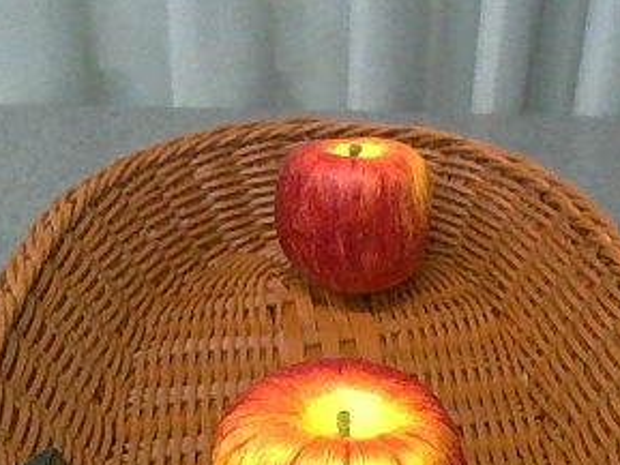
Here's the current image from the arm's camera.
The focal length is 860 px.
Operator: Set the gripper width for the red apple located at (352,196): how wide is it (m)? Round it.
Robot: 0.07
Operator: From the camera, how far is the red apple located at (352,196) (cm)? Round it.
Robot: 36
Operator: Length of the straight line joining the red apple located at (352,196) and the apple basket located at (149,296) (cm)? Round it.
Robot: 11
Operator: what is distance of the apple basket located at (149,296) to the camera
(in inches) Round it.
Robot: 15
